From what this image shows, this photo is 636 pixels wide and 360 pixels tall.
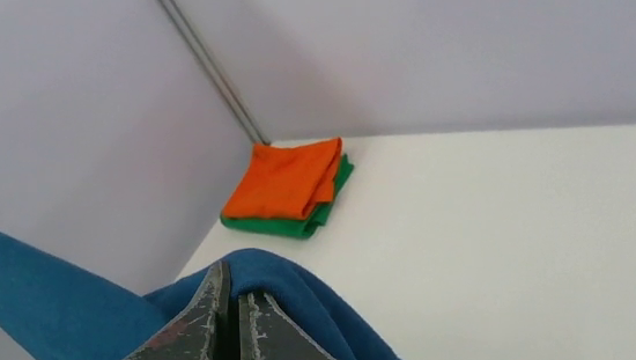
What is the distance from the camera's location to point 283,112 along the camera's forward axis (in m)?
1.20

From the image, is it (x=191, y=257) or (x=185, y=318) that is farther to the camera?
(x=191, y=257)

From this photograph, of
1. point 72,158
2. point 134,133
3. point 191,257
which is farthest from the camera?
point 191,257

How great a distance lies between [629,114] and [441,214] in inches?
12.43

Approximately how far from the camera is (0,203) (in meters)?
0.80

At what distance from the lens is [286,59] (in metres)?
1.07

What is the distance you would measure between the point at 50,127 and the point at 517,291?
2.672 ft

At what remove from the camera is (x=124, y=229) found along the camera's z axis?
3.289ft

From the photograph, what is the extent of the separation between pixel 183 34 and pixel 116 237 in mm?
476

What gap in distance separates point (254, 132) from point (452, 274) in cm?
69.3

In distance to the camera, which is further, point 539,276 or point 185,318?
point 539,276

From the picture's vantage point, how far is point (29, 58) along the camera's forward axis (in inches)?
33.03

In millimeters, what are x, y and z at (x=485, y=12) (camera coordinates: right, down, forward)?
(249, -254, 811)

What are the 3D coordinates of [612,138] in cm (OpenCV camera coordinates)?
(44.0, -6.1, 82.0)

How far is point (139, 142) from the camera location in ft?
3.38

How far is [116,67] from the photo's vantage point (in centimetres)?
98.2

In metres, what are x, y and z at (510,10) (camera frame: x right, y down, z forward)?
(0.280, -0.248, 0.792)

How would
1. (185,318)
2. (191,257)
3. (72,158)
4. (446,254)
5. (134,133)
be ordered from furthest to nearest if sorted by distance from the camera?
(191,257), (134,133), (72,158), (446,254), (185,318)

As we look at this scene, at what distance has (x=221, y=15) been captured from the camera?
105.3 centimetres

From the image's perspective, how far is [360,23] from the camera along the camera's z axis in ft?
3.02

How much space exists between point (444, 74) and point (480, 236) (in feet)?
1.00

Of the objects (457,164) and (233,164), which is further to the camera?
(233,164)

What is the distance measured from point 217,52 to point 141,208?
39.8cm
